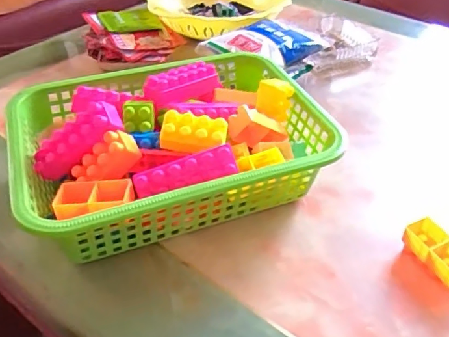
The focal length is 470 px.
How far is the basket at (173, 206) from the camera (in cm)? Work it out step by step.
Opposite edges: (8, 187), (342, 129)
True size ≈ 34.6 cm
Size in the image = √((342 − 8)² + (187 − 129)²) = 339 px
Depth = focal length × true size / size in the image = 470 × 34.6 / 339 = 48.0 cm
